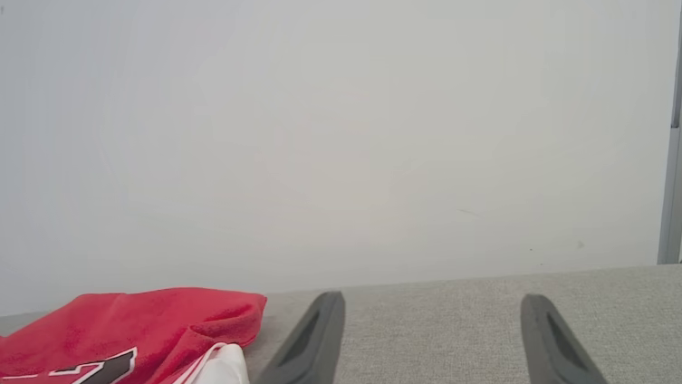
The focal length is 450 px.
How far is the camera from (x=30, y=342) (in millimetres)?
343

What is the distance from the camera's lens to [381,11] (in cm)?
51.9

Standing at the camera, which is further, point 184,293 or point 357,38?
point 357,38

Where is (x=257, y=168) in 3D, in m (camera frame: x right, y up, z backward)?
(-0.103, 0.029, -0.608)

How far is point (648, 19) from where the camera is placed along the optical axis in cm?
45.8

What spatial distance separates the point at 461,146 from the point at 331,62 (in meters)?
0.18

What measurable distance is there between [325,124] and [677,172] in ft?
1.51

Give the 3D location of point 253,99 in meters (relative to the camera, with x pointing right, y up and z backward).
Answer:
(-0.102, 0.110, -0.581)

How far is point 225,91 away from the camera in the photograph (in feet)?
1.92

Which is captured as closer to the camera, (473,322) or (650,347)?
(650,347)

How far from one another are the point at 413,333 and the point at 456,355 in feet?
0.15

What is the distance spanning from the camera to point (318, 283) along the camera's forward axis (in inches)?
25.28

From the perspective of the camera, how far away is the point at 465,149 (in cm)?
54.3

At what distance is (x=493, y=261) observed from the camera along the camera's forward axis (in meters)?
0.58

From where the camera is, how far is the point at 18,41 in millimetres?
618

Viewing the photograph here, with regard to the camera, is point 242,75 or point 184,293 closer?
point 184,293

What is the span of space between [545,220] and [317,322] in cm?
52.2

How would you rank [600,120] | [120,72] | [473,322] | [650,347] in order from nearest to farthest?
1. [650,347]
2. [473,322]
3. [600,120]
4. [120,72]

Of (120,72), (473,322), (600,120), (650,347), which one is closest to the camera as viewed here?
(650,347)

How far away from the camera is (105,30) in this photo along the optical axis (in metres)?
0.59

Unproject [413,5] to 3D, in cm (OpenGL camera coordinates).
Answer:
(8.2, 20.7, -51.1)

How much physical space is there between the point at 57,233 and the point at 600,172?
2.409 feet

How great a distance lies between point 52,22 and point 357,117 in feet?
1.22
